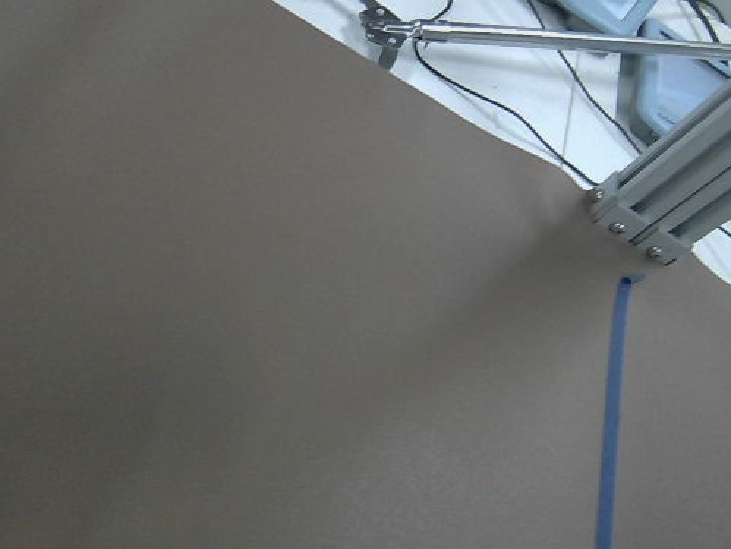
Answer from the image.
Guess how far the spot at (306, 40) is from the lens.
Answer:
Roughly 0.427 metres
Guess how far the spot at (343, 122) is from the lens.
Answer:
Roughly 0.403 metres
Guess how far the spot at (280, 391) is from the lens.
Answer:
Roughly 0.297 metres
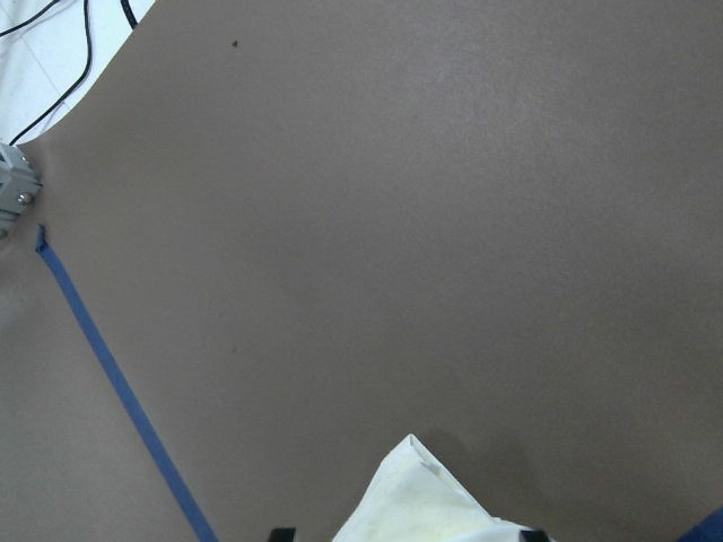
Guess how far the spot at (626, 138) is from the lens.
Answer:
Roughly 0.213 metres
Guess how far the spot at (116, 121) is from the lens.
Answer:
Roughly 0.339 metres
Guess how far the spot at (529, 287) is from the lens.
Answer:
Roughly 0.220 metres
